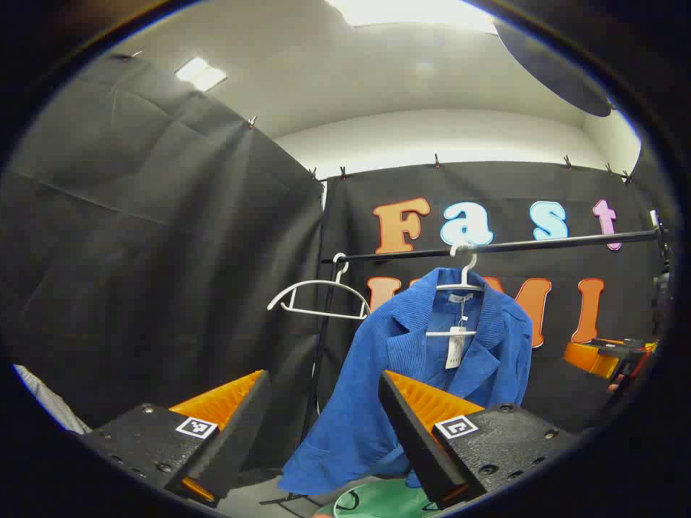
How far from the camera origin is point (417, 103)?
1780 mm

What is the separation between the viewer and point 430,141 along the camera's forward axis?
165.2 cm

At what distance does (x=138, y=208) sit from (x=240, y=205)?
0.402m

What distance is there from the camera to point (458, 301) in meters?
0.394

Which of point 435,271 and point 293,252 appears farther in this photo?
point 293,252

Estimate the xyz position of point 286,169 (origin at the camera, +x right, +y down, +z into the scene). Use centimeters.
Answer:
(-28.3, -50.5, 103.1)

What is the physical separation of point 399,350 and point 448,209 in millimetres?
844

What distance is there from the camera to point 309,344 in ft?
3.398

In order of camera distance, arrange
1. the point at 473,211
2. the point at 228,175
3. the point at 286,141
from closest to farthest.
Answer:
the point at 228,175
the point at 473,211
the point at 286,141

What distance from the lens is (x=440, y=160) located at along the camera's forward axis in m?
1.061

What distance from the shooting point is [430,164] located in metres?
1.071

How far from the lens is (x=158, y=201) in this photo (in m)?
0.474

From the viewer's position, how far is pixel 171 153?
484mm

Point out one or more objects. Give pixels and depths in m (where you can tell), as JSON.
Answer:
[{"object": "blue corduroy jacket", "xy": [373, 374], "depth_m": 0.339}, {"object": "empty white hanger", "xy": [319, 299]}]

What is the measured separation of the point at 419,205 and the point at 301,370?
1054 mm

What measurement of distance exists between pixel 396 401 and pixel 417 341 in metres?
0.243

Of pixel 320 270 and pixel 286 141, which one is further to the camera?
pixel 286 141

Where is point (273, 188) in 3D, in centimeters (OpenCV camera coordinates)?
(-31.7, -35.6, 94.2)
